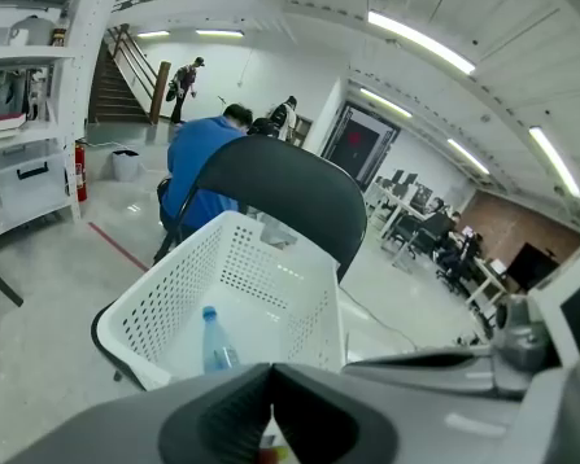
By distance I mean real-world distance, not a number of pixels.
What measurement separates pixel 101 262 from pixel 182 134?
0.78 metres

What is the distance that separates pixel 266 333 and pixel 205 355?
0.16 metres

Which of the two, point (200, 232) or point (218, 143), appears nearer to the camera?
point (200, 232)

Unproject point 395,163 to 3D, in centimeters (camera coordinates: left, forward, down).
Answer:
(-282.2, 503.3, -188.9)

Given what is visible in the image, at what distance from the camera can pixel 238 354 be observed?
339 millimetres

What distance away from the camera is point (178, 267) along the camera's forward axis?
251mm

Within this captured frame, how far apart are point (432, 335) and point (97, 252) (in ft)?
8.95

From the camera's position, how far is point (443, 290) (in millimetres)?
2832

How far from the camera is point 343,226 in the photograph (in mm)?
447

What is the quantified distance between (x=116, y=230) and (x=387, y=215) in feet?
13.87

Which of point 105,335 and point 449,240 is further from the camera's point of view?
point 449,240

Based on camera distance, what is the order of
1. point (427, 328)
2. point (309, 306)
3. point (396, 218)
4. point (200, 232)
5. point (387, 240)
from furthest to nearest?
point (387, 240)
point (396, 218)
point (427, 328)
point (309, 306)
point (200, 232)

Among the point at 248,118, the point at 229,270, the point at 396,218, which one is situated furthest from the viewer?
the point at 396,218

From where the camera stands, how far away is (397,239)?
3722mm

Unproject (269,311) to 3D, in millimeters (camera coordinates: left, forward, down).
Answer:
(51, 473, 205)

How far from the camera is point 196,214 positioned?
830mm

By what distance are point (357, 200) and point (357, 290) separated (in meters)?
1.34

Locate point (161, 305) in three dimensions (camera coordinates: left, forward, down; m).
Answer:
(0.179, 0.225, 0.098)

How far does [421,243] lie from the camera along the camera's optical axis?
2.43 m

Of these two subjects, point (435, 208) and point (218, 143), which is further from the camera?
point (435, 208)

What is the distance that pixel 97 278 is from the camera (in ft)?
2.21

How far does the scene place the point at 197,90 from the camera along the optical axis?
3.88m

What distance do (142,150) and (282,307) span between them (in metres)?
2.94
